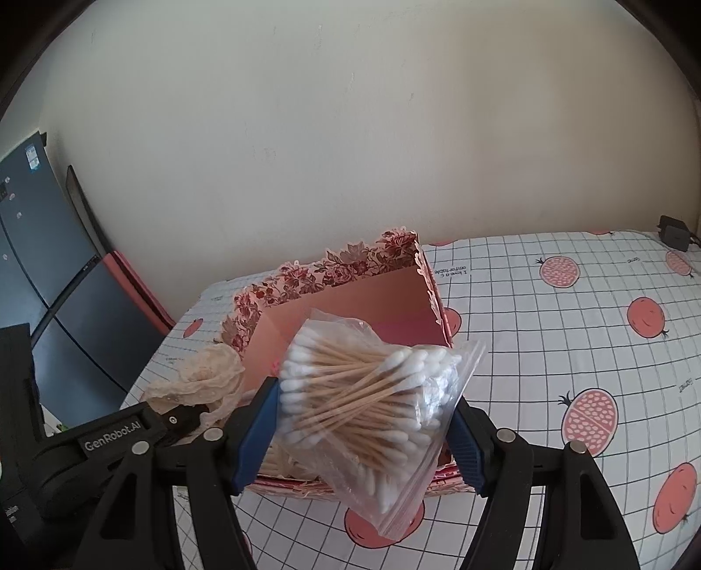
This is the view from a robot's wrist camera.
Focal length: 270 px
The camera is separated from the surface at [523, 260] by 0.337 m.
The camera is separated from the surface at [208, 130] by 0.465 m.
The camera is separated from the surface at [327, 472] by 0.108 m.
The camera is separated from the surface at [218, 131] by 0.462 m.
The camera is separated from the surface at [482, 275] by 0.351 m.
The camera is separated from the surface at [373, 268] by 0.309 m.
